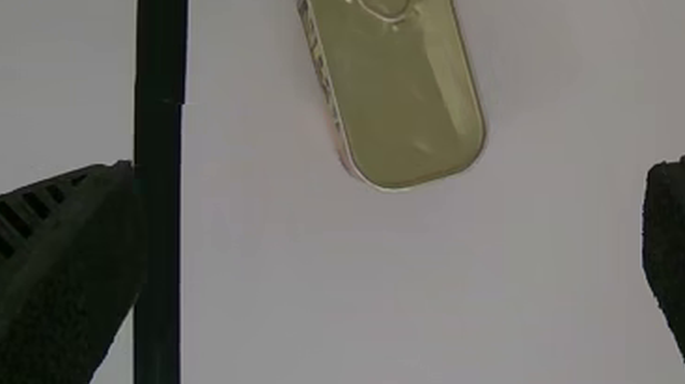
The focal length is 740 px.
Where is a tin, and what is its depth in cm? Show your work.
Position in the image: (394, 71)
Edges: (317, 75), (462, 37)
Apparent size = sqrt((462 - 317)^2 + (75 - 37)^2) = 150 px
Physical size: about 5.8 cm
Distance = focal length * physical size / apparent size = 740 * 5.8 / 150 = 28.6 cm
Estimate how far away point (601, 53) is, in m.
0.355
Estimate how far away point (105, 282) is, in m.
0.101
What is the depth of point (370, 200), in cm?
32.3
